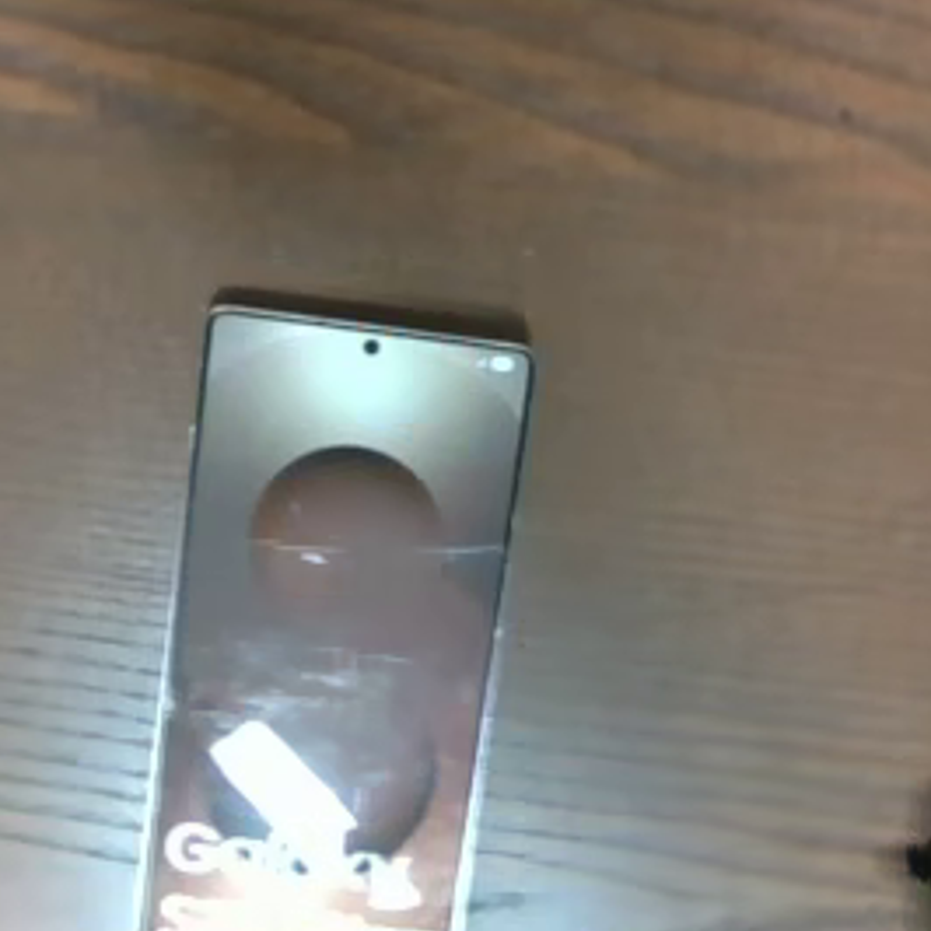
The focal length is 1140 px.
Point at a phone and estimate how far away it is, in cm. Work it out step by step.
Pixel: (362, 418)
Opposite edges: (173, 630), (492, 671)
Size in pixels = √((492 − 173)² + (671 − 630)²) = 322 px
Real size ≈ 7.6 cm
Depth = focal length × real size / size in pixels = 1140 × 7.6 / 322 = 26.9 cm
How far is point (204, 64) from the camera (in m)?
0.264
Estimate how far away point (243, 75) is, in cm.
26.4
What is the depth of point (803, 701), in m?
0.289
